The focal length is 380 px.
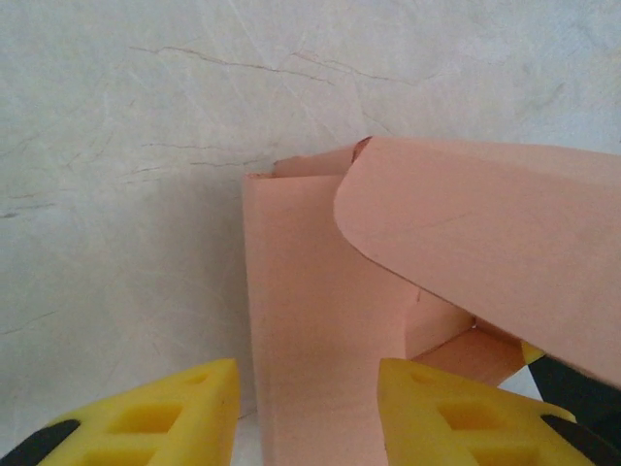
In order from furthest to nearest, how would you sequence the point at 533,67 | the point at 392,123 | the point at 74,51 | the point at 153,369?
the point at 533,67 → the point at 392,123 → the point at 153,369 → the point at 74,51

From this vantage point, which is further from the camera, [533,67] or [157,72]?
[533,67]

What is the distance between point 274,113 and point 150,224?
0.056 meters

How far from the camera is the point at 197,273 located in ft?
0.388

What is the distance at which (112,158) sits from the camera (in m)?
0.100

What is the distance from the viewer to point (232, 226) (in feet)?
0.409

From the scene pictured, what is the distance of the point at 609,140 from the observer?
1.370 ft

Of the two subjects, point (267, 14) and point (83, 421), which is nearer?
point (83, 421)

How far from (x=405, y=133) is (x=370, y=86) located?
0.031 metres

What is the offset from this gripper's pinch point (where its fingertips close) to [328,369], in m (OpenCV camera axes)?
(0.006, 0.004, 0.017)

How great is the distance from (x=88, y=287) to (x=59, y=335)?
0.044ft

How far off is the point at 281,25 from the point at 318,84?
0.024 meters

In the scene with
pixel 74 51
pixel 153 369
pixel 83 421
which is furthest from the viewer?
pixel 153 369

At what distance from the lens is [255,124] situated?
0.415 ft

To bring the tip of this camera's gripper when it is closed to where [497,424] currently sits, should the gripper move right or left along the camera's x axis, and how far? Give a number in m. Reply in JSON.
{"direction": "right", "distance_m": 0.032}

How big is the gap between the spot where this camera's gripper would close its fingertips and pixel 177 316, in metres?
0.047

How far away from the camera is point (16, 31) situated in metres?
0.085

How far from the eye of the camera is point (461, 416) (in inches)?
2.79

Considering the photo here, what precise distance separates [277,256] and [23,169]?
6.3cm

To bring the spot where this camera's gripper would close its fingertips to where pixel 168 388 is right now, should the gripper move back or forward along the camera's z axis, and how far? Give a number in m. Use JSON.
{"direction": "back", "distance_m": 0.019}

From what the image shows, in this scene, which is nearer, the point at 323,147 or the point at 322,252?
the point at 322,252

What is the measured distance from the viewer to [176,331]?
11.6 cm

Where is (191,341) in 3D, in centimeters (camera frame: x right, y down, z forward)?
(-3.6, 3.4, 11.9)

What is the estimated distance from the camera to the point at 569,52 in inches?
12.21

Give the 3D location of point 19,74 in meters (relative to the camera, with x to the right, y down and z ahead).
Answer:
(-0.065, -0.036, 0.086)

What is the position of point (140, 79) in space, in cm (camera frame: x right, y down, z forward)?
(-4.4, -4.2, 10.2)
